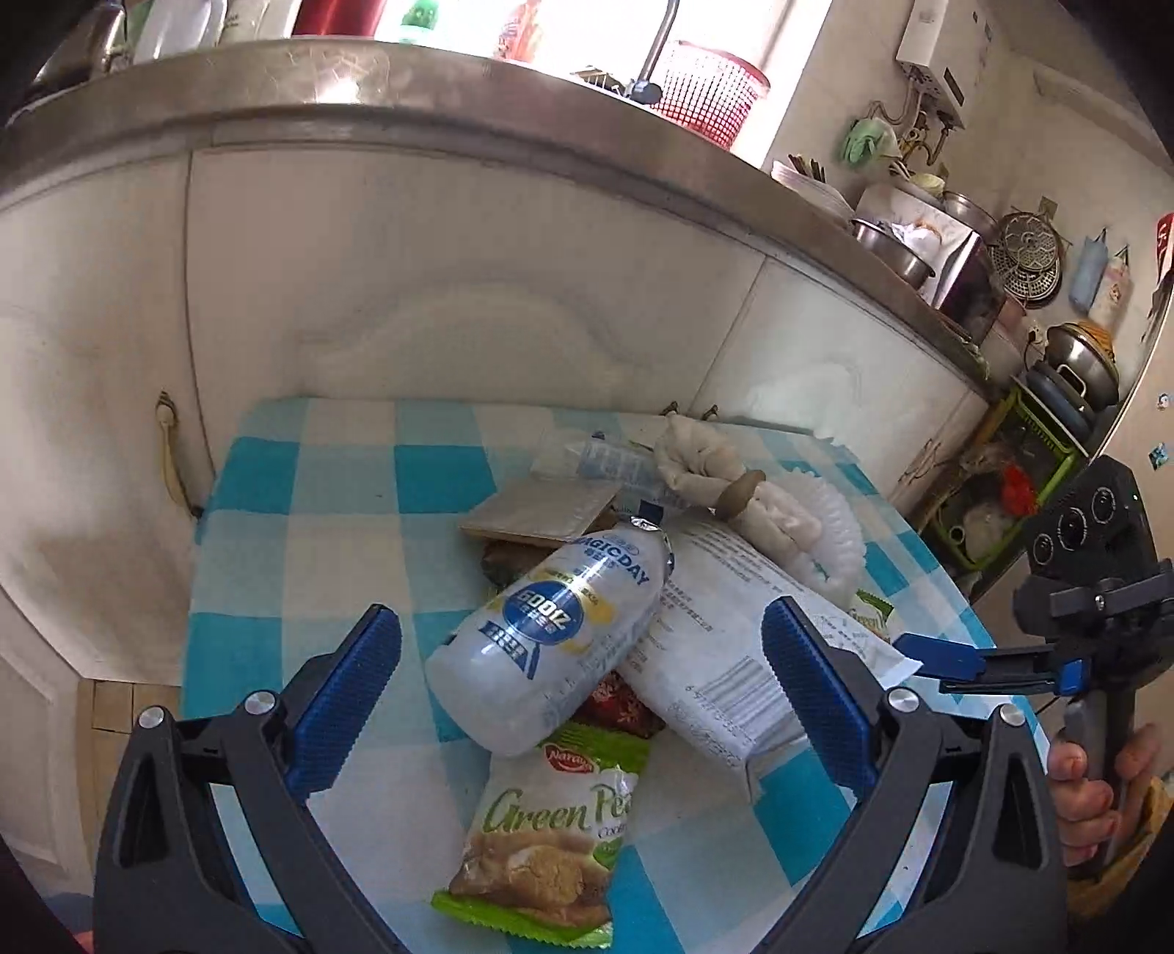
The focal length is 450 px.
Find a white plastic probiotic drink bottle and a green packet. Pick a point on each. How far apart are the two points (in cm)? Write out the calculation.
White plastic probiotic drink bottle: pixel (523, 660), depth ≈ 11.2 cm
Green packet: pixel (544, 839), depth ≈ 10.3 cm
Offset in the image plane ≈ 6.0 cm
Depth offset = 11.2 - 10.3 = 0.9 cm
Distance = √(offset in the image plane² + depth offset²) = √(6.0² + 0.9²) = 6.1 cm
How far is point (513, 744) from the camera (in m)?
0.111
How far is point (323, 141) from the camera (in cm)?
15.1
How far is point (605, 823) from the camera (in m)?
0.113
